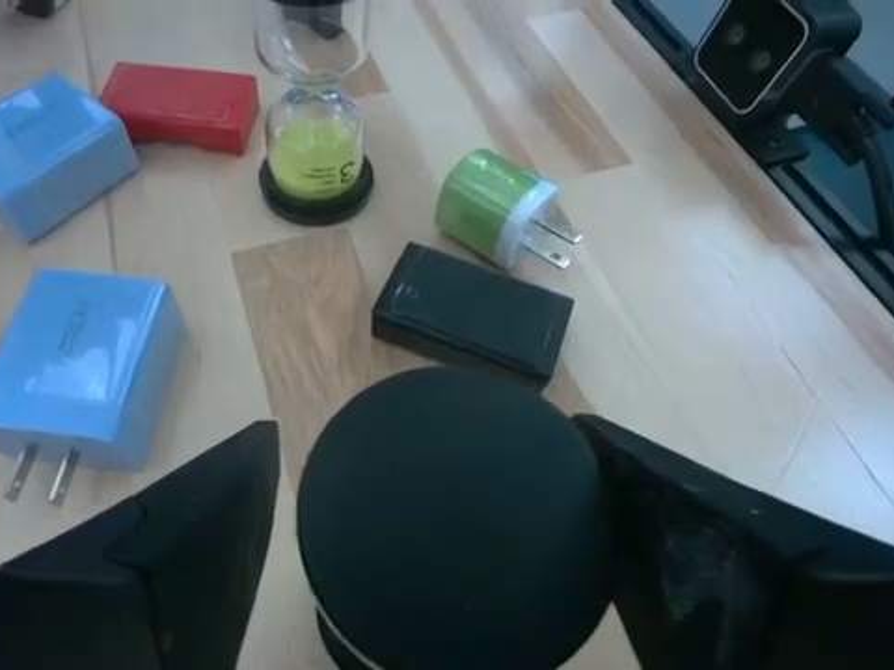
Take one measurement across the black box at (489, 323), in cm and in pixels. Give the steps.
Actual size ≈ 6.1 cm
Opposite edges: (385, 286), (560, 349)
Size in pixels = √((560 − 385)² + (349 − 286)²) = 186 px
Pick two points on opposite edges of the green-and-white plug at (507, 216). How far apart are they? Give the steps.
Actual size ≈ 3.4 cm
Opposite edges: (486, 257), (530, 172)
Size in pixels = √((530 − 486)² + (257 − 172)²) = 96 px
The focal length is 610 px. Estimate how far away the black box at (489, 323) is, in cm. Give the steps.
Distance = focal length × actual size / size in pixels = 610 × 6.1 / 186 = 20.0 cm
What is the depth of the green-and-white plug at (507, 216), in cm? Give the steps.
Distance = focal length × actual size / size in pixels = 610 × 3.4 / 96 = 21.6 cm
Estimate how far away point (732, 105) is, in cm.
26.6
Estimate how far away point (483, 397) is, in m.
0.092
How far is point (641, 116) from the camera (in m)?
0.278
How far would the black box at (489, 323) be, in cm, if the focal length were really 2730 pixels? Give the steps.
Distance = focal length × actual size / size in pixels = 2730 × 6.1 / 186 = 89.5 cm
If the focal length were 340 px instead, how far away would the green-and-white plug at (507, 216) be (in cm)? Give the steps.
Distance = focal length × actual size / size in pixels = 340 × 3.4 / 96 = 12.0 cm
